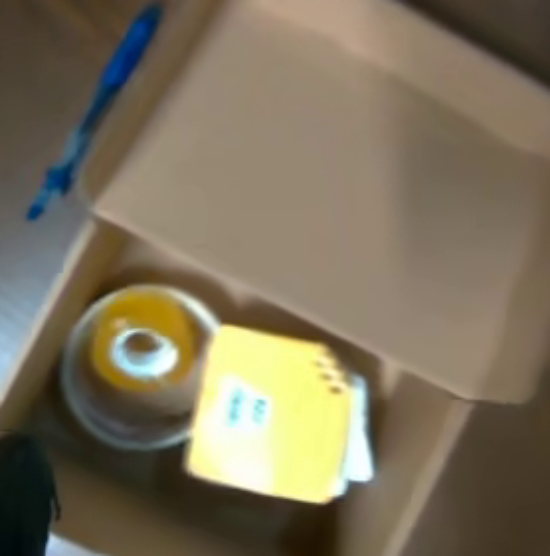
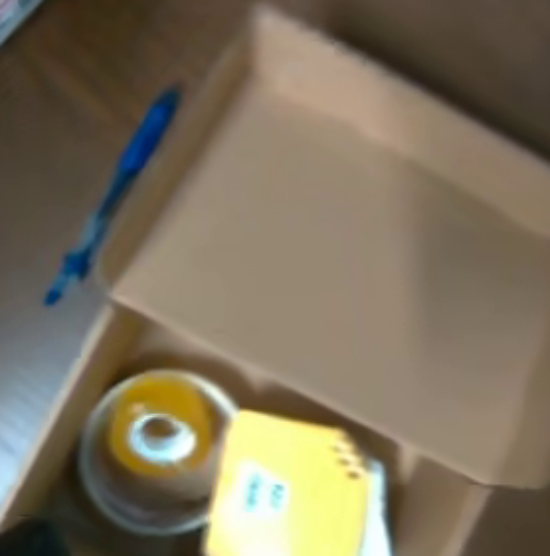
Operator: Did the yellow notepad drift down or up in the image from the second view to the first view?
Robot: up
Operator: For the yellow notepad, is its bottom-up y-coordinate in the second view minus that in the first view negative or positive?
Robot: negative
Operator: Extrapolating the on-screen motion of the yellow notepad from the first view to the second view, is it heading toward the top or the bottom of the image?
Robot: the bottom
